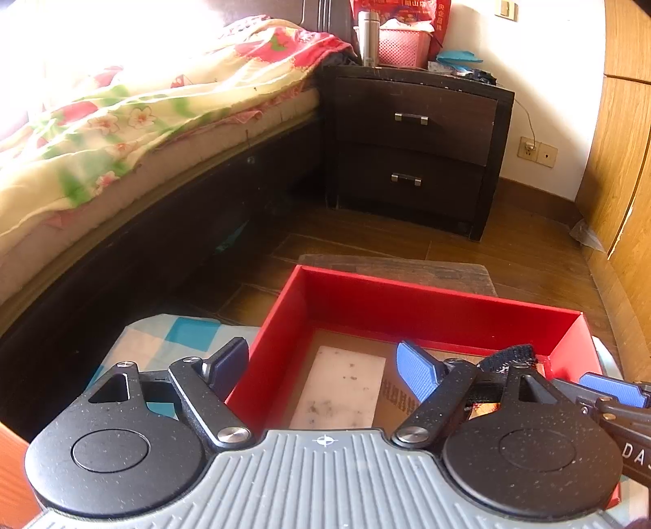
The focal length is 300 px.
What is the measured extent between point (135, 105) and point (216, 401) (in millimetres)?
492

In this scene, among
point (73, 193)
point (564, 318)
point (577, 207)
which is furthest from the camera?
point (577, 207)

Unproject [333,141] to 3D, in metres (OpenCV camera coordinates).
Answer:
(0.028, -0.408, 0.872)

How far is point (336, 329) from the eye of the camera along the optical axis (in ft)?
0.961

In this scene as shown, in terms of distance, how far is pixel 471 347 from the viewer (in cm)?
26.5

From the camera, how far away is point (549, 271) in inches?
30.28

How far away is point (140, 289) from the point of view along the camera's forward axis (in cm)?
41.8

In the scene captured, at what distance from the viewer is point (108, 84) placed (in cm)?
86.0

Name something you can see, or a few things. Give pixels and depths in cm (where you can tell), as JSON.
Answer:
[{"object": "floral quilt", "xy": [122, 122], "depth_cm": 34.0}, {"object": "red box", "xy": [406, 295], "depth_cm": 25.3}, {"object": "wooden wardrobe", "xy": [622, 143]}, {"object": "flat stone slab", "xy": [406, 267], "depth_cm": 39.7}, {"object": "white speckled sponge block", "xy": [341, 387], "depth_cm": 22.9}, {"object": "dark nightstand", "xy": [410, 143], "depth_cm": 77.1}]

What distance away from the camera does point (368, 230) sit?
3.035 ft

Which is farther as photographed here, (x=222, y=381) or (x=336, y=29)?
(x=336, y=29)

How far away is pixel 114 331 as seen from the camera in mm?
374

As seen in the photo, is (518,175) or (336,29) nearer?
(336,29)

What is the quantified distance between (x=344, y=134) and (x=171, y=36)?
1181 millimetres

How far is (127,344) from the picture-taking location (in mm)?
273

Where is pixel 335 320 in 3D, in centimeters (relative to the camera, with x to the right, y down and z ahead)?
(1.1, 4.3, 29.0)

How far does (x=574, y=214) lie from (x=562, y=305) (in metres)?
0.561

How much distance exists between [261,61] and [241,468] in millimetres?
881
